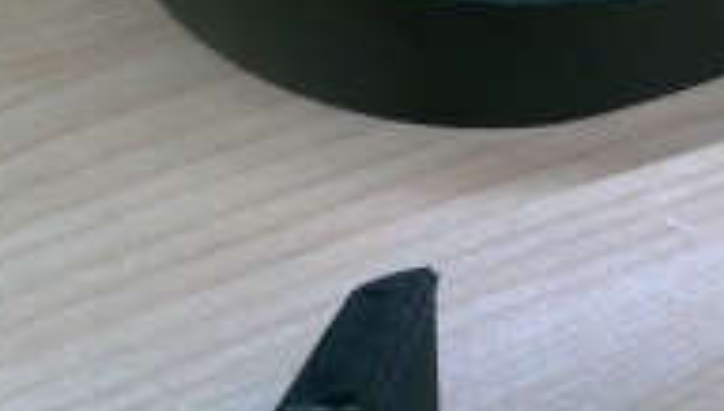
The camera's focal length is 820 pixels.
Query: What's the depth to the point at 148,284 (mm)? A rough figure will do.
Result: approx. 138 mm
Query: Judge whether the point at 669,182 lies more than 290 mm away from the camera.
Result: no
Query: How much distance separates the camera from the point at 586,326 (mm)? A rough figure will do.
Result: approx. 129 mm
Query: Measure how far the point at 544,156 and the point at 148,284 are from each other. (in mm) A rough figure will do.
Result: approx. 72 mm
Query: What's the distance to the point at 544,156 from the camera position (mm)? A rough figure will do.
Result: approx. 151 mm
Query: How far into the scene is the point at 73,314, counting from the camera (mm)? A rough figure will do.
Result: approx. 135 mm
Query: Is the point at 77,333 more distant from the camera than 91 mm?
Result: yes
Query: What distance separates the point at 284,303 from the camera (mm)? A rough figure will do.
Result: approx. 134 mm
